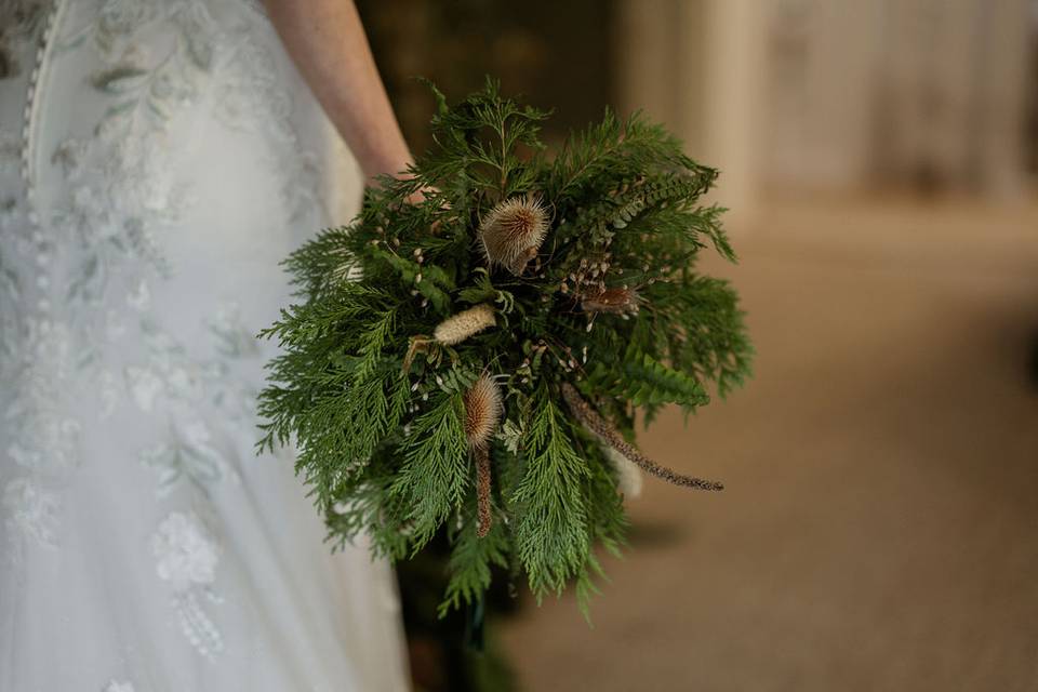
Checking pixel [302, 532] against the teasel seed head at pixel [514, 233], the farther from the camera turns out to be pixel [302, 532].
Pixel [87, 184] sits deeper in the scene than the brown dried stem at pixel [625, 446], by 0.154 metres.
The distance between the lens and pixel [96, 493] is 1.101 metres.
